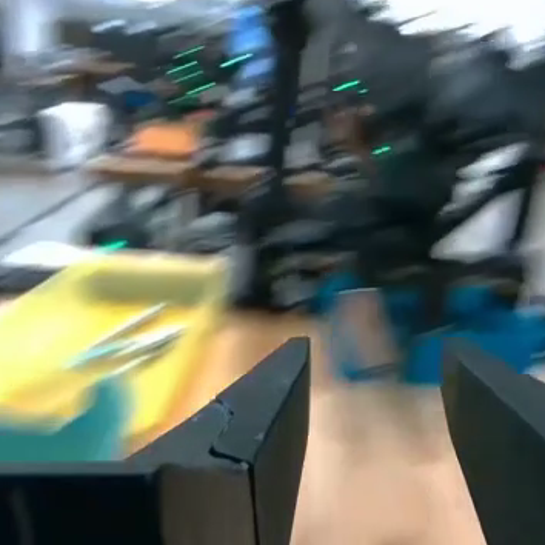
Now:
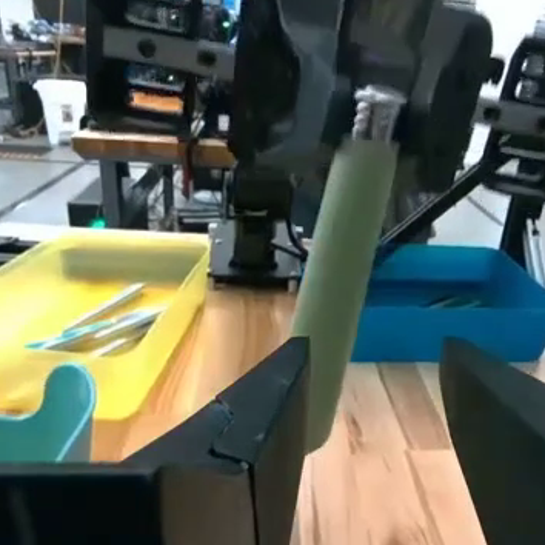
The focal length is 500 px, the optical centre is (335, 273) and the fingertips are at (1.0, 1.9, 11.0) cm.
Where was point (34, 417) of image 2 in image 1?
[67, 429]
